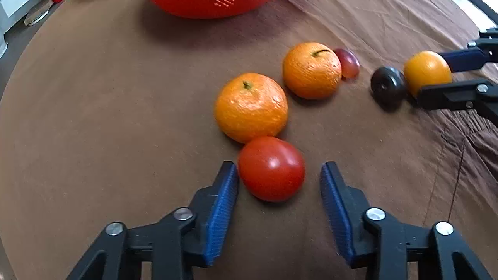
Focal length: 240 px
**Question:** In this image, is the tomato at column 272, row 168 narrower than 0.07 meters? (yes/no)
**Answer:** yes

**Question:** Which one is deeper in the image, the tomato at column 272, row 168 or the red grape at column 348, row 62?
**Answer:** the red grape

